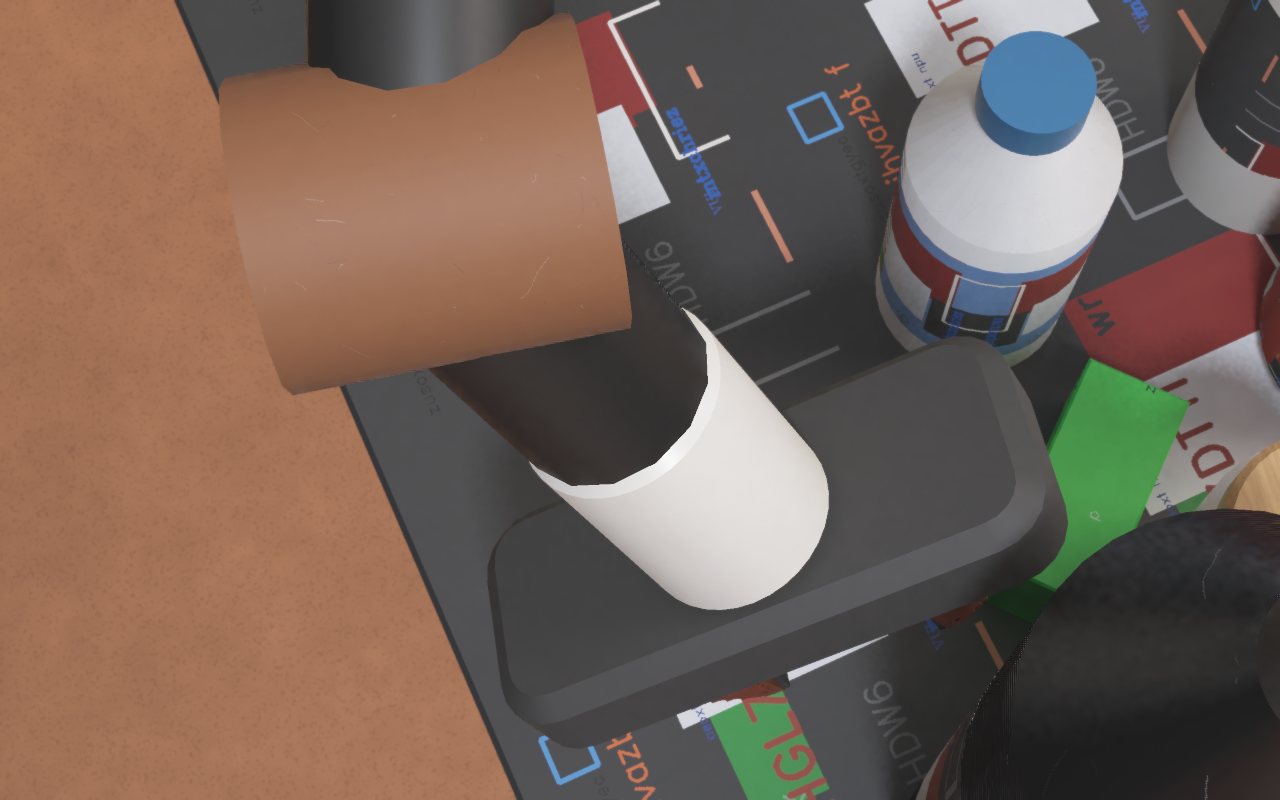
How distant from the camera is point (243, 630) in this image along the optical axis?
1433mm

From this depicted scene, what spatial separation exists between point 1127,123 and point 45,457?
3.290ft

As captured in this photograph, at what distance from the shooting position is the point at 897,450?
45.2cm

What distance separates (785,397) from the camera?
2.138ft

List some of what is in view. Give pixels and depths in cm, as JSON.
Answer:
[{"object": "bottle", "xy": [999, 198], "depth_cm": 55.2}]

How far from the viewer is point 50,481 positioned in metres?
1.47

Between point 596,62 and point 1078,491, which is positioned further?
point 596,62

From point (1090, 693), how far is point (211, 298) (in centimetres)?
122.6

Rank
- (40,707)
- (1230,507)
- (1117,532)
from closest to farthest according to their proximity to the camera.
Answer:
(1230,507), (1117,532), (40,707)

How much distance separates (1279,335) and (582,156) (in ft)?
1.19

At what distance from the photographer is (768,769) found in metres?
0.61

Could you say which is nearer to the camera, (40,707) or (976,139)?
(976,139)

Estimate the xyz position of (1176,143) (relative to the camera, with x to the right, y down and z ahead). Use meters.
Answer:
(0.175, -0.084, 0.665)

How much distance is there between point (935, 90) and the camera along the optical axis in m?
0.57

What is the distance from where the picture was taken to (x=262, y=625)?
1.43 m

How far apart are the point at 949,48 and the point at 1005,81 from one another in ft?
0.54

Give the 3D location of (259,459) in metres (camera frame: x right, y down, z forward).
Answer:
(-0.275, 0.043, 1.475)

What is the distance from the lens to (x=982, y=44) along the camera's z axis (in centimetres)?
69.2
